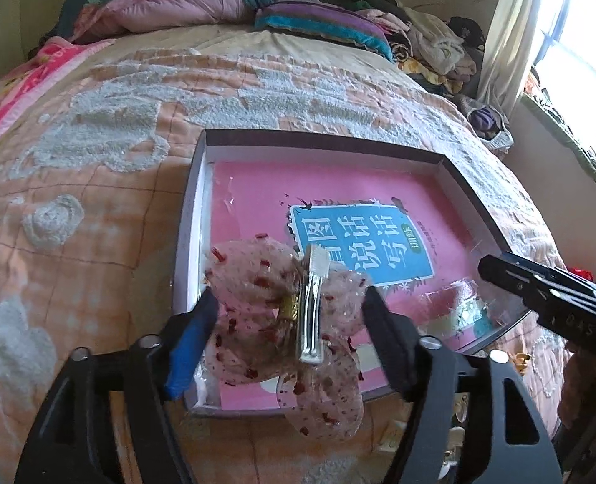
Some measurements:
Comparing the spot at pixel x=293, y=102 with the spot at pixel x=289, y=292, the nearer to the camera is the spot at pixel x=289, y=292.
The range from the camera to the spot at pixel x=231, y=83 is 13.9 inches.
The distance from the spot at pixel x=233, y=98 to the spot at pixel x=289, y=292 is 12.4 inches.
Of the spot at pixel x=386, y=128 and the spot at pixel x=157, y=155, the shallower in depth is the spot at pixel x=157, y=155.
Looking at the spot at pixel x=271, y=74 and the spot at pixel x=233, y=98, what sits nearer the lens is the spot at pixel x=233, y=98.
The actual distance between the spot at pixel x=231, y=83 and the spot at pixel x=271, y=74 is close to 4.0 inches.
